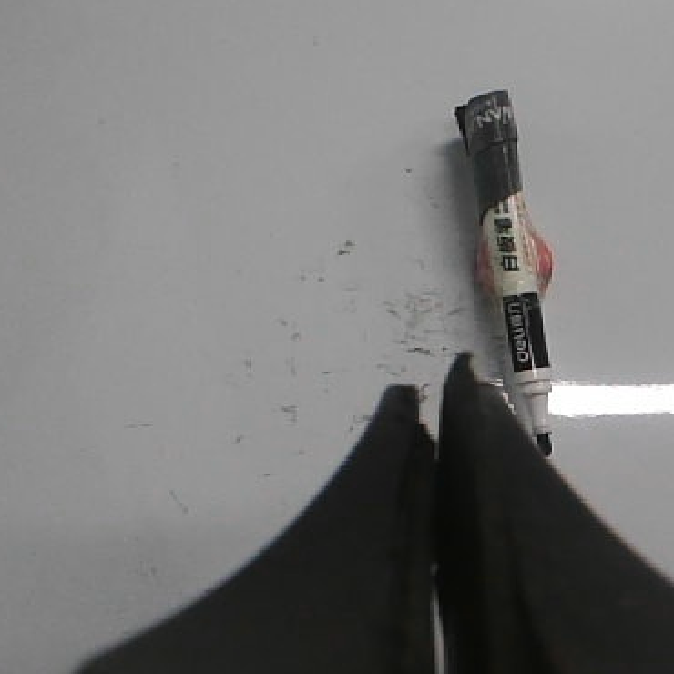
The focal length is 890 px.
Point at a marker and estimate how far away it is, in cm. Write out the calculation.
Location: (514, 261)
Opposite edges: (480, 278), (550, 269)
Size in the image = √((550 - 480)² + (278 - 269)²) = 71 px
Actual size ≈ 2.8 cm
Depth = focal length · actual size / size in the image = 890 · 2.8 / 71 = 35.1 cm
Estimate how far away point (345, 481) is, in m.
0.094
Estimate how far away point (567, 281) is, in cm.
35.6
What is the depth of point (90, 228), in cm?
35.5
